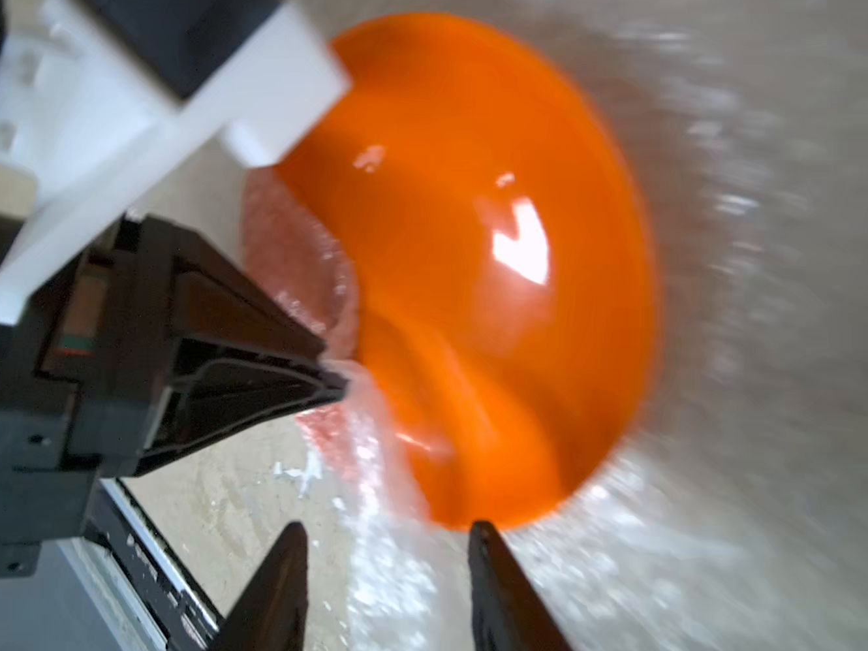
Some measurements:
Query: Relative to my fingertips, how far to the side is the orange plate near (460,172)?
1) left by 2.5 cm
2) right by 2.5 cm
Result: 2
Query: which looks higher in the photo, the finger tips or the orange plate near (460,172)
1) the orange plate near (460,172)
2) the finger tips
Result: 1
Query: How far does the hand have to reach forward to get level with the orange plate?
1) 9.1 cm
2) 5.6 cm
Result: 1
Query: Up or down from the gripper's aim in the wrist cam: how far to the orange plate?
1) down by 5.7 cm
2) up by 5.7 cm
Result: 2
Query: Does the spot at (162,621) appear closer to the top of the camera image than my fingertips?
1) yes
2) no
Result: 2
